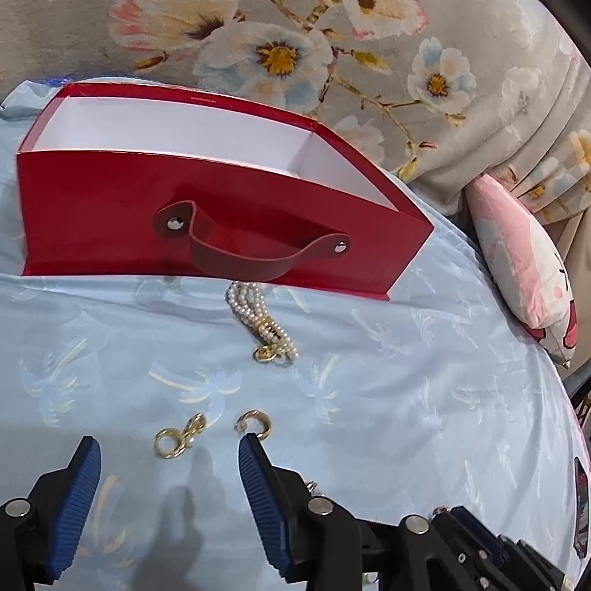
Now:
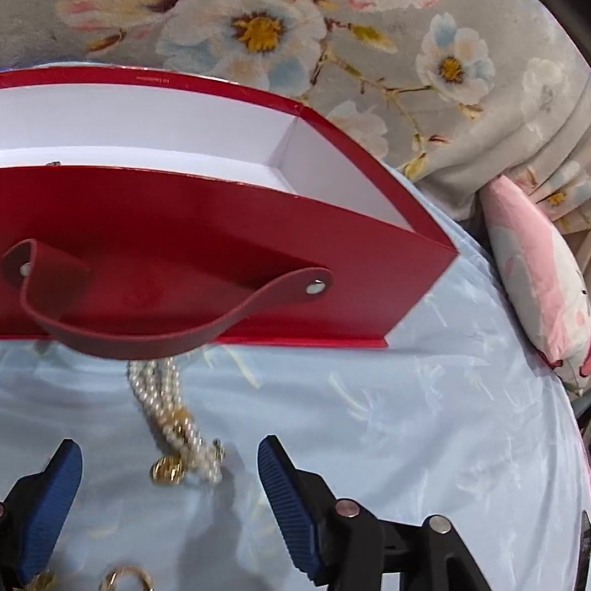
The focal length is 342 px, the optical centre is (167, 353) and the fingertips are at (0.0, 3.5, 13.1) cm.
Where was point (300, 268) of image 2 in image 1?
[329, 233]
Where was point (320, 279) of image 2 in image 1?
[343, 242]
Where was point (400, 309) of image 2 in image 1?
[396, 271]
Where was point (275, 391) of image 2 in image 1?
[318, 316]
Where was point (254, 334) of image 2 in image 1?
[300, 280]
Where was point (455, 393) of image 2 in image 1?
[445, 336]
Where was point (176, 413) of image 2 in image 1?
[265, 318]
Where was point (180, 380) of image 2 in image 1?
[260, 304]
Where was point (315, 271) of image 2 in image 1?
[339, 236]
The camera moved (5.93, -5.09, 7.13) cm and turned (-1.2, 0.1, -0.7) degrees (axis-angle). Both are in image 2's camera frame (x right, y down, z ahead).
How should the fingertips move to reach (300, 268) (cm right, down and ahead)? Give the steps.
Match in image 1: (329, 233)
Lens distortion: too large to triangulate
Depth by eye ~ 14.2 cm
Right of the camera ~ 6.0 cm
Down from the camera ~ -3.8 cm
Offset = (right, down, depth) - fingertips = (6.0, -3.8, 14.2) - (0.0, 3.5, 13.1) = (6.0, -7.3, 1.1) cm
Is that point where the fingertips would close? no
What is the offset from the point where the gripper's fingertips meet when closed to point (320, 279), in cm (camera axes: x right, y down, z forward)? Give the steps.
Match in image 1: (343, 242)
Lens distortion: too large to triangulate
Depth by eye ~ 14.8 cm
Right of the camera ~ 7.2 cm
Down from the camera ~ -3.5 cm
Offset = (right, down, depth) - fingertips = (7.2, -3.5, 14.8) - (0.0, 3.5, 13.1) = (7.2, -7.0, 1.7) cm
Is that point where the fingertips would close? no
